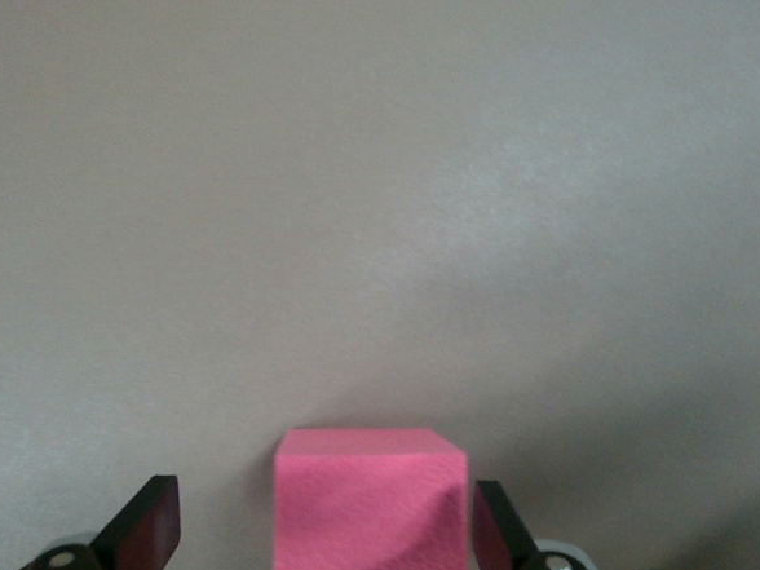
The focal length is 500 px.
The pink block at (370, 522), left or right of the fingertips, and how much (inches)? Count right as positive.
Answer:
0.6
